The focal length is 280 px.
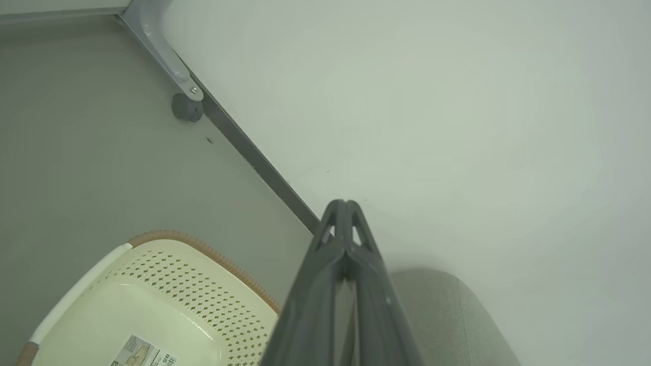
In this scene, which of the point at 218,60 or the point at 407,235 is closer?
the point at 218,60

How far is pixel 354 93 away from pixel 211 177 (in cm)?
37.1

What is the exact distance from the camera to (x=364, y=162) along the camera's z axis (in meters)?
0.684

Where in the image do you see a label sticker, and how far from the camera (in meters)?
(140,365), 0.402 meters

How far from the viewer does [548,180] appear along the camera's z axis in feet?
1.908

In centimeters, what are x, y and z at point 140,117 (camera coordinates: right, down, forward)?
(-37.1, -13.1, 58.6)

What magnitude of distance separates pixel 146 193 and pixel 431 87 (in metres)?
0.578

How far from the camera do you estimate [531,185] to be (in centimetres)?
60.0

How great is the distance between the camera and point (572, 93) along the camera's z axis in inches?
19.27

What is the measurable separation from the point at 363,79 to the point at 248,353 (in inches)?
21.92

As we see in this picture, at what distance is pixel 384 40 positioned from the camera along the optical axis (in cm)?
54.0

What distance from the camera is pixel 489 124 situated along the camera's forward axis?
56.2 centimetres

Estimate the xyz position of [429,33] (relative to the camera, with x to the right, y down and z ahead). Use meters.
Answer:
(0.189, -0.271, 0.514)

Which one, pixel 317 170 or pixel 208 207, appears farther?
pixel 317 170

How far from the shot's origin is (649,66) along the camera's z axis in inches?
16.86

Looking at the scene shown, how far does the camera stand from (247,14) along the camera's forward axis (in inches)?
22.94

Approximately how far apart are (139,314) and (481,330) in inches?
26.77

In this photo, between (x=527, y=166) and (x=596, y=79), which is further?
(x=527, y=166)
